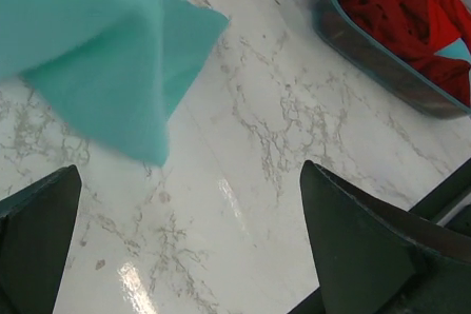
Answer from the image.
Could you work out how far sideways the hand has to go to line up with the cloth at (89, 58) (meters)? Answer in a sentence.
In the left-right direction, the cloth at (89, 58) is displaced from the claw by 0.098m left.
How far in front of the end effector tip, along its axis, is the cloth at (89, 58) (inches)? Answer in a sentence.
The along-axis distance from the fingertips to the cloth at (89, 58) works out to 8.8in.
